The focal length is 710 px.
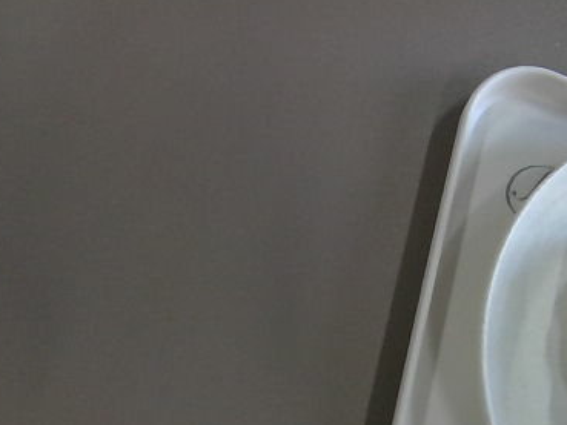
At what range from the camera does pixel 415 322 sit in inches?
10.10

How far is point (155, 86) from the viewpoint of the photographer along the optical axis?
25.7 cm

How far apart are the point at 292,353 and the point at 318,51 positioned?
0.377 ft

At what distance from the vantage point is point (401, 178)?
27.1 centimetres

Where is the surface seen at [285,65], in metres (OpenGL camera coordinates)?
(0.001, 0.055, -0.271)

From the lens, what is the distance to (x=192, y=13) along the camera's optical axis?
26.7cm

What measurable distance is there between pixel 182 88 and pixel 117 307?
0.08m

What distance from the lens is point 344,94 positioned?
0.900 feet

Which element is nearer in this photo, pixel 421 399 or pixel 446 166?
pixel 421 399

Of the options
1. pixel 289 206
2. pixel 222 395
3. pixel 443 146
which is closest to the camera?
pixel 222 395

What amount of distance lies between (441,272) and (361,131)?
6.1cm

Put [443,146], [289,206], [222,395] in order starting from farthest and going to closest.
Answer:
[443,146] > [289,206] > [222,395]

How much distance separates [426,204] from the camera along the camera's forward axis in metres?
0.27

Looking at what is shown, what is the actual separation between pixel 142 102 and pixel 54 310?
77 mm

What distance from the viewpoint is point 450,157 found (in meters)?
0.28

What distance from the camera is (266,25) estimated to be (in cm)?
27.3

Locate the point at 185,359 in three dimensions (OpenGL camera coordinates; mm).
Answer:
(-33, -49, -236)

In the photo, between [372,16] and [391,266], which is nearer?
[391,266]

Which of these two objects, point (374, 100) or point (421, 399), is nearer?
point (421, 399)

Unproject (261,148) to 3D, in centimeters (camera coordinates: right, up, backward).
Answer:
(-0.8, 2.3, -26.1)

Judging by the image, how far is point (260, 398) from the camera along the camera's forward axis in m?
0.24

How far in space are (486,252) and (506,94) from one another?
6.7 cm

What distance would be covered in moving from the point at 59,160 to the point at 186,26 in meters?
0.07
